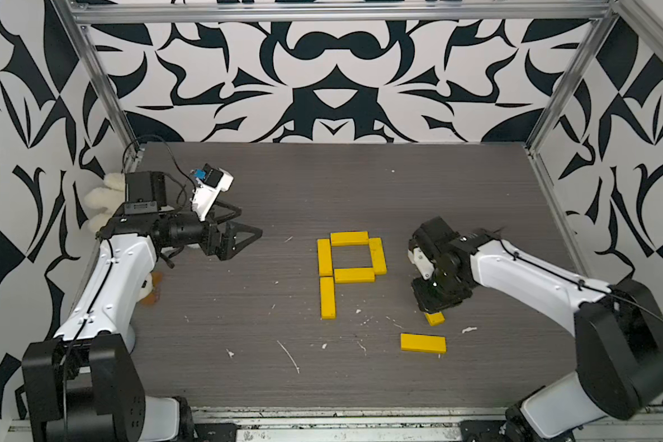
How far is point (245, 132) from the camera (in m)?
1.228
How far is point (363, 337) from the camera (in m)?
0.880
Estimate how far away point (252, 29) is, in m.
0.999
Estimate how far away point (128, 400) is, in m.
0.443
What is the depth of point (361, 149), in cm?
125.0
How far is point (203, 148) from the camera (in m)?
1.256
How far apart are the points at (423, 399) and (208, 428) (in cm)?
40.6
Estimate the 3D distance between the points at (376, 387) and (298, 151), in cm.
66.5
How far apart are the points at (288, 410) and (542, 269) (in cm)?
54.0
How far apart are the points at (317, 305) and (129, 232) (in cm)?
46.2
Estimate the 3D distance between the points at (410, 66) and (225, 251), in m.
0.686
